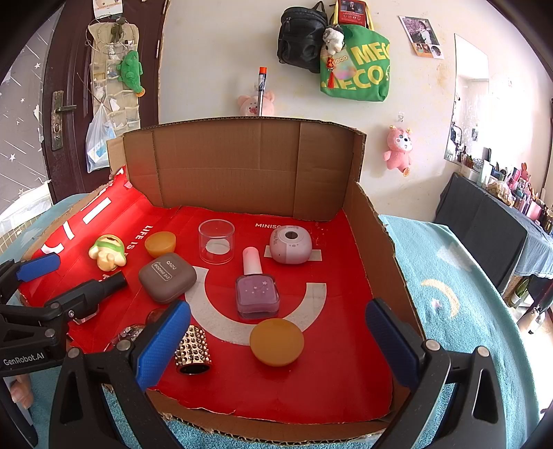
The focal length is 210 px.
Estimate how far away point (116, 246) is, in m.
0.185
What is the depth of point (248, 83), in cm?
87.9
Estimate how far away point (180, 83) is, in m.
0.899
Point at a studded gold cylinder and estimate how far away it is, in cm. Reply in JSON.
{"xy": [193, 359], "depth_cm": 11.0}
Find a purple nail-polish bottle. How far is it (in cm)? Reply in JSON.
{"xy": [258, 299], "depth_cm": 16.0}
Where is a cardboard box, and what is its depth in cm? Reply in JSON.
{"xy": [287, 167], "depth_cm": 26.0}
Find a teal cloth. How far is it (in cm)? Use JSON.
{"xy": [429, 251], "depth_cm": 26.5}
